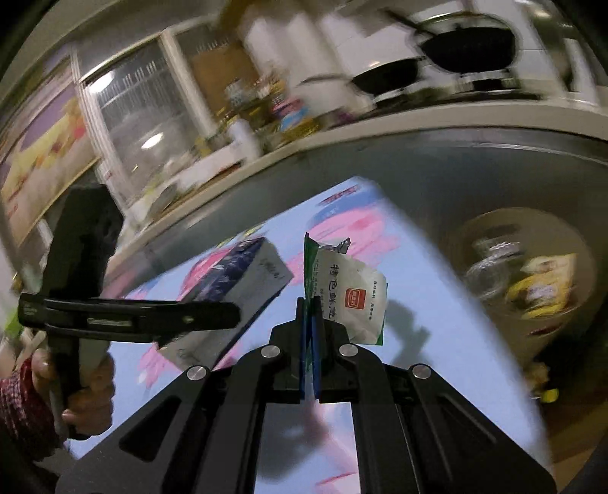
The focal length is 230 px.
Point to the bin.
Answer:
[524, 274]

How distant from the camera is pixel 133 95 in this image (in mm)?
1085

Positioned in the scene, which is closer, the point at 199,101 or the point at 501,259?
the point at 501,259

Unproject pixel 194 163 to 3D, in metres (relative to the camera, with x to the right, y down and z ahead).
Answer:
(-0.692, -0.535, 1.290)

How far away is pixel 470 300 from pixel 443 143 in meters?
0.395

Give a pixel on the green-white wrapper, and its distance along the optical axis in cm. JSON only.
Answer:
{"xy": [350, 296], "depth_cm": 13.6}

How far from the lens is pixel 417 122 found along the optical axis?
42.1 centimetres

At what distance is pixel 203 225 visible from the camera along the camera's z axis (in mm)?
870

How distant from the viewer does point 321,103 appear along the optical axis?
1.205 meters

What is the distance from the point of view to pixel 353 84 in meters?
0.672

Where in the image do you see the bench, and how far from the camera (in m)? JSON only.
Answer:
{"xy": [437, 304], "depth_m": 0.184}

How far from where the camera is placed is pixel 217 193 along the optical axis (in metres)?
0.866

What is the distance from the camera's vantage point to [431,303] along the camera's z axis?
0.188 metres

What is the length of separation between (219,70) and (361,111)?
1.042 meters

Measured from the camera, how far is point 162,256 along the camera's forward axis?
32.05 inches

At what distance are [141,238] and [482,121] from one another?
3.583 ft

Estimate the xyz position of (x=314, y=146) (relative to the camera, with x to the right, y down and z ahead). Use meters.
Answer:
(0.037, -0.393, 0.839)

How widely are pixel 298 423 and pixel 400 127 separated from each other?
0.584 metres

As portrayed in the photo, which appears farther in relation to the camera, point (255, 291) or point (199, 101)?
point (199, 101)
